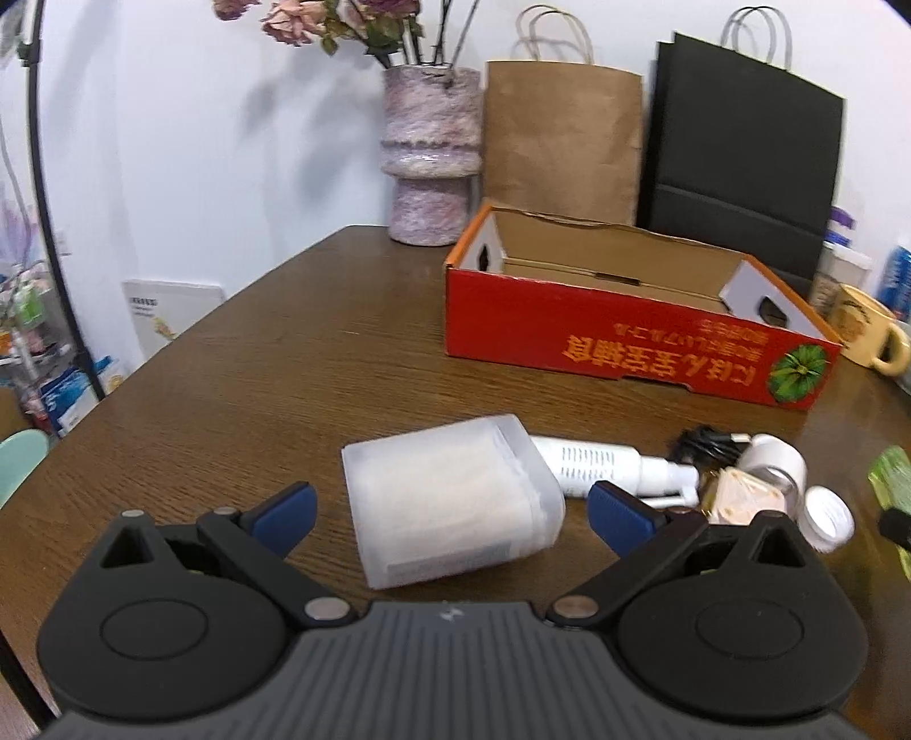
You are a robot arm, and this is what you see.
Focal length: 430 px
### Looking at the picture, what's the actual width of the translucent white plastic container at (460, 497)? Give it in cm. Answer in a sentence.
The real width of the translucent white plastic container at (460, 497) is roughly 8.2 centimetres.

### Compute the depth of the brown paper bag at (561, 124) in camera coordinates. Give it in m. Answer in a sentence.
The brown paper bag at (561, 124) appears at a camera distance of 0.450 metres.

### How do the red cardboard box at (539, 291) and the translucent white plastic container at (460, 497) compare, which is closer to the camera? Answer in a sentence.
Of the red cardboard box at (539, 291) and the translucent white plastic container at (460, 497), the one in front from the camera's view is the translucent white plastic container.

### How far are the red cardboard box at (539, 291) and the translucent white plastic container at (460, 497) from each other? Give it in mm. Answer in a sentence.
The translucent white plastic container at (460, 497) lies at a distance from the red cardboard box at (539, 291) of about 158 millimetres.

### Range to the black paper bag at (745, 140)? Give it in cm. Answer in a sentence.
Measured from the camera, the black paper bag at (745, 140) is 35.0 centimetres away.

